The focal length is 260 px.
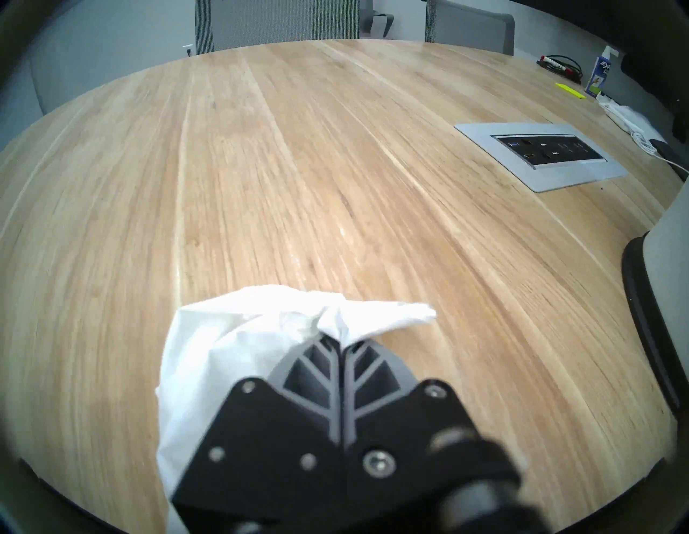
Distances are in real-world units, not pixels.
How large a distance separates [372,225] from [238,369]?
0.11 m

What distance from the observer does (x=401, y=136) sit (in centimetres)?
24.2

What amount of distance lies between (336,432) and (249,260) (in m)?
0.10

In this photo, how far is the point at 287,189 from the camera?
183 mm

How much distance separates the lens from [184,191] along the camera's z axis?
0.584ft

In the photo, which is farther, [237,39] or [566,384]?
[237,39]

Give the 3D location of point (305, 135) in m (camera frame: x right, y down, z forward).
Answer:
(-0.034, -0.118, 0.232)

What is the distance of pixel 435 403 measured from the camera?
6.9 centimetres

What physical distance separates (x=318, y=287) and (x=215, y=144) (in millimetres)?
175

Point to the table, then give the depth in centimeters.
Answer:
(334, 167), 20.2 centimeters

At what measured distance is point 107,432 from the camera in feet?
0.28

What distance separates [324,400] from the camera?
0.08 metres

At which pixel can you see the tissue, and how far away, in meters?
(238, 350), 0.114 meters

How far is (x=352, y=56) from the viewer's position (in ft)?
1.44

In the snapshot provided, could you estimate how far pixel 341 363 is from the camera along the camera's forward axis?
99 millimetres

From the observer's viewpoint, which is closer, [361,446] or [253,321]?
[361,446]

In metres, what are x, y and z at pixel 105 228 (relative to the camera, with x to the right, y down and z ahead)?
(-0.161, -0.025, 0.153)

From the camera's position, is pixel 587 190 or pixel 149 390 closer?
pixel 149 390

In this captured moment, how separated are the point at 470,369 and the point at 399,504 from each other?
86 mm
